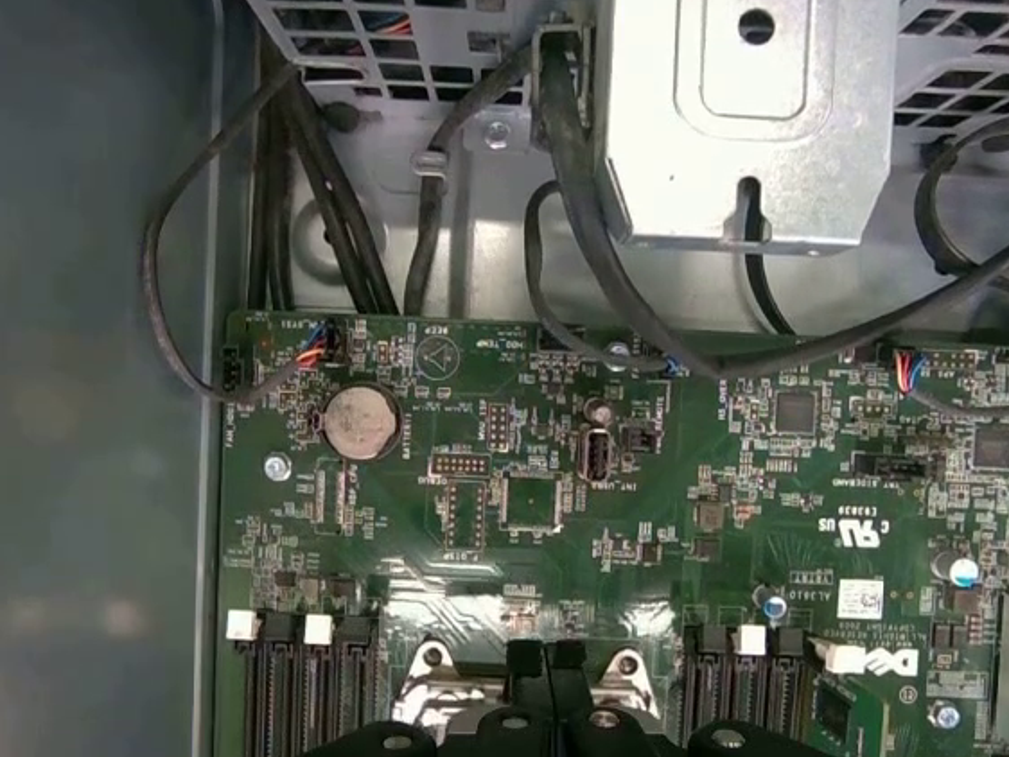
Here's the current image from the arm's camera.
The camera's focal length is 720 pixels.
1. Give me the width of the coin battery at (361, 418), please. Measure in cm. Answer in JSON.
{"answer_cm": 2.2}
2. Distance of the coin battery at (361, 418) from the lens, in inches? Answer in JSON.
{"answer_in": 7.7}
